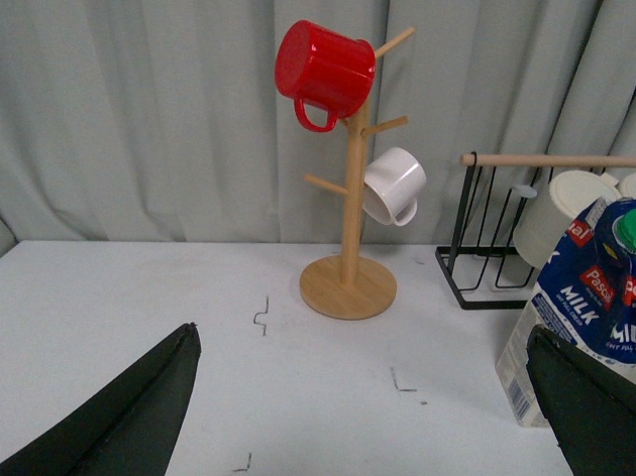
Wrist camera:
Of the spot at pixel (263,107) and the spot at pixel (618,257), nearest the camera position is the spot at pixel (618,257).
The spot at pixel (77,265) is at a depth of 567 mm.
The distance between the lens and the spot at pixel (591,82) is 469 mm.
Measured from the camera, the spot at pixel (300,343) is 445 mm away.
Subtracting the depth of the spot at pixel (290,60) from that of the spot at pixel (127,162) gives 171 mm.
